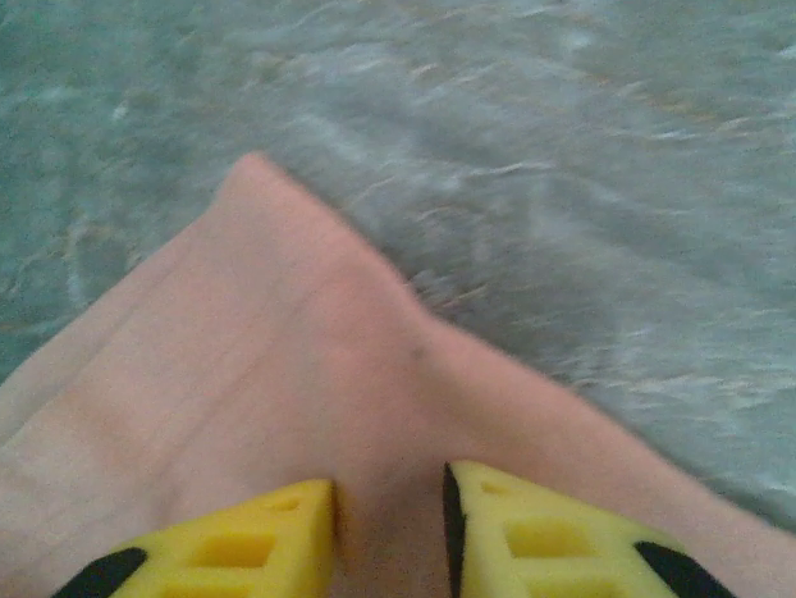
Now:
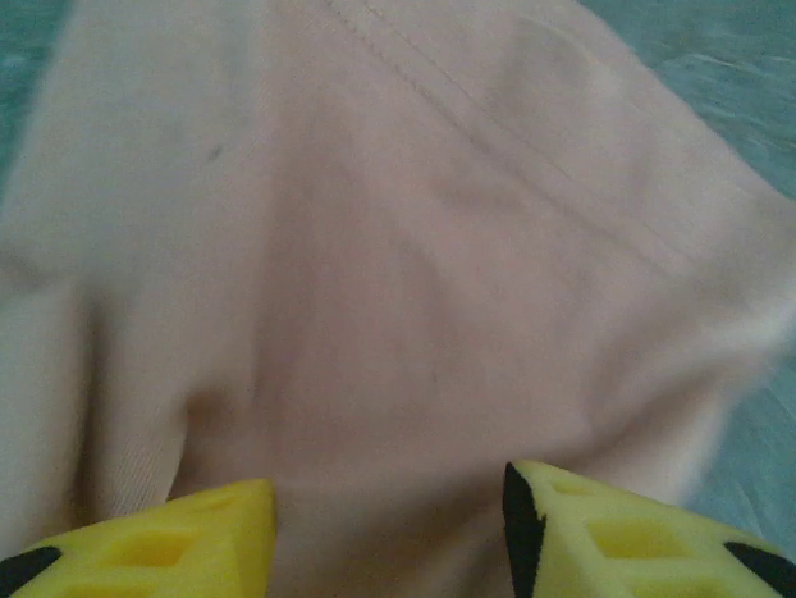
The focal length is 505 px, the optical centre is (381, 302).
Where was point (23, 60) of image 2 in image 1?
[130, 110]
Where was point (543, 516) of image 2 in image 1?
on the gripper
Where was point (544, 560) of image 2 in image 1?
on the gripper
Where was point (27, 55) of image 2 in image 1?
[133, 104]
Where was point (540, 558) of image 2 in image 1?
on the gripper
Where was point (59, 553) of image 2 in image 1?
on the gripper
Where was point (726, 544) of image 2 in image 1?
on the gripper
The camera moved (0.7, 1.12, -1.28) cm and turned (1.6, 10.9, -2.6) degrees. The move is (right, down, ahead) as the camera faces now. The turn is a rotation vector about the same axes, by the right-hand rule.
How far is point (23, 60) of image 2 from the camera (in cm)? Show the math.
Match in image 1: (130, 110)
Lens distortion: small
Without the rotation = (130, 110) rotated by (-1.6, -10.9, 2.6) degrees = (10, 89)
Shift in y = 89 − 60 = 29 px
Pixels from centre = 89 − 302 = -213 px
Depth = (focal length × move down − pixels from centre × move ahead) / shift = (505 × 1.12 − (-213) × (-1.28)) / 29 = (565.6 − 272.64) / 29 = 292.96 / 29 = 10.1 cm
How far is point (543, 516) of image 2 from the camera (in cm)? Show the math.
Match in image 1: it moves with the camera, so can't triangulate
Estimated depth ≈ 7.1 cm
